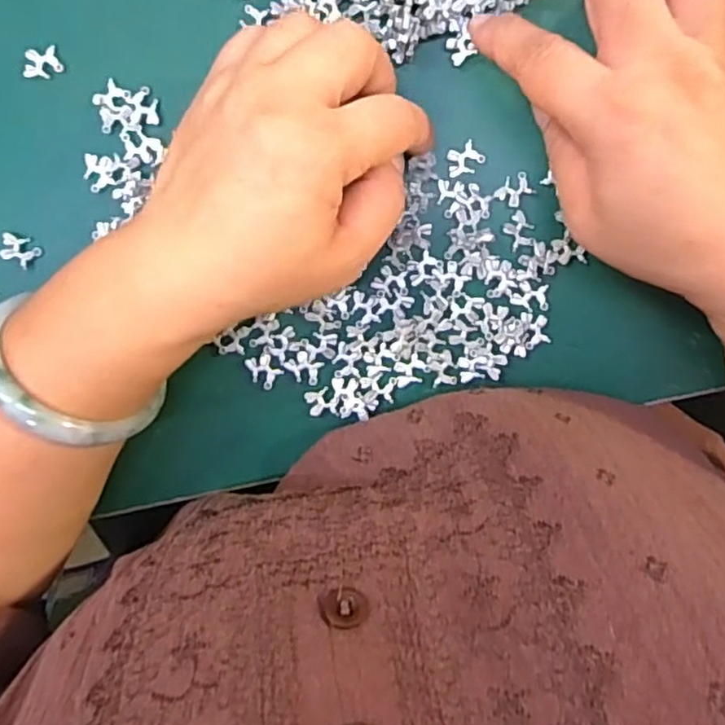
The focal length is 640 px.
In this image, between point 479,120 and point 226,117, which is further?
point 479,120

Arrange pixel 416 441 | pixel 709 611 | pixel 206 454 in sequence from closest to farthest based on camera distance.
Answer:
pixel 709 611
pixel 416 441
pixel 206 454

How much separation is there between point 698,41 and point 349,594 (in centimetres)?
20.9

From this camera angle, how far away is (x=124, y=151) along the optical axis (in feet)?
0.89

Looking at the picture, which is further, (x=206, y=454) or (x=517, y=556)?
(x=206, y=454)

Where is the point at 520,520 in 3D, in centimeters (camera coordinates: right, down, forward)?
(5.2, 5.0, 21.2)

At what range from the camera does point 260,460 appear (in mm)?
298

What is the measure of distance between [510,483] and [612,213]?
9.9 centimetres

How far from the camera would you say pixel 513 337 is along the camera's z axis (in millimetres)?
275

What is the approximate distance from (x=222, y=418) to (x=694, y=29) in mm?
239

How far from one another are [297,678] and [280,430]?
4.72 inches

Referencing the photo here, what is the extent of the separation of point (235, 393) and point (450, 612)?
5.45 inches

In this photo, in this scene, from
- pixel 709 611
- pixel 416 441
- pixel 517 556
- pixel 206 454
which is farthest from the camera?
pixel 206 454

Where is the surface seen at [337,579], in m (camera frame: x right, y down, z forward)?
(-0.007, 0.066, 0.210)

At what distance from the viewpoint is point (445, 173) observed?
26.3cm

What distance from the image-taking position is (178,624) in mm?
206

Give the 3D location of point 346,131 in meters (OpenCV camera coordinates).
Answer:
(-0.005, -0.075, 0.201)

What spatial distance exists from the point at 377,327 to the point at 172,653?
0.14 metres

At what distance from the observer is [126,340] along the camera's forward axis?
0.22 meters

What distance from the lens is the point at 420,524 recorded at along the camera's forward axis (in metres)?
0.22

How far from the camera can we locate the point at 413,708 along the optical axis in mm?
184

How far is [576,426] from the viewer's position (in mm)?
240
